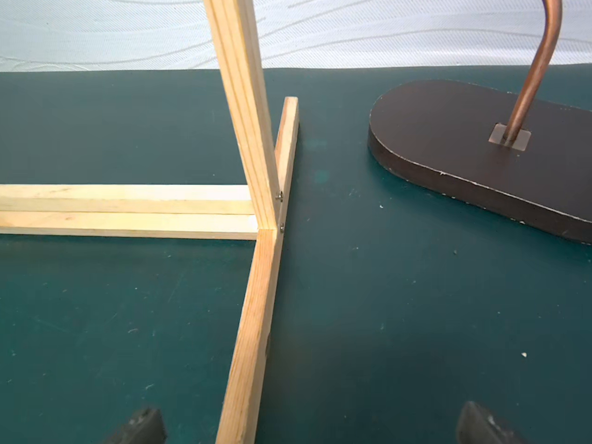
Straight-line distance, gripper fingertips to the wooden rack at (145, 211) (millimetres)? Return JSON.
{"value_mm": 194}
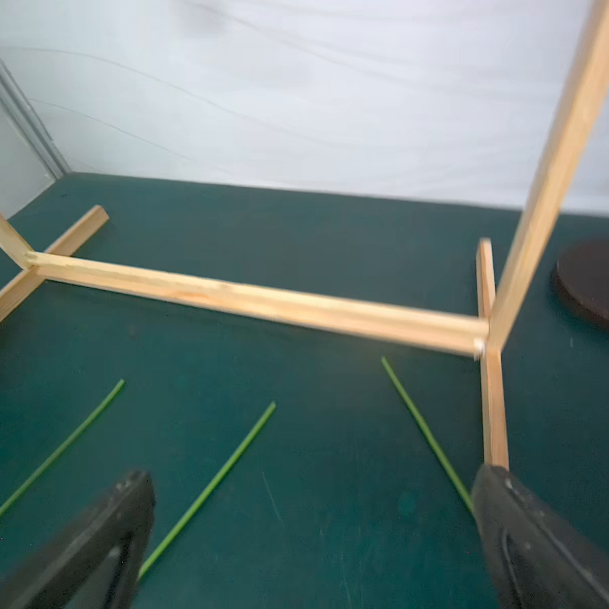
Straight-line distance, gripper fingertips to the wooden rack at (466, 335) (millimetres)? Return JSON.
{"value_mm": 273}
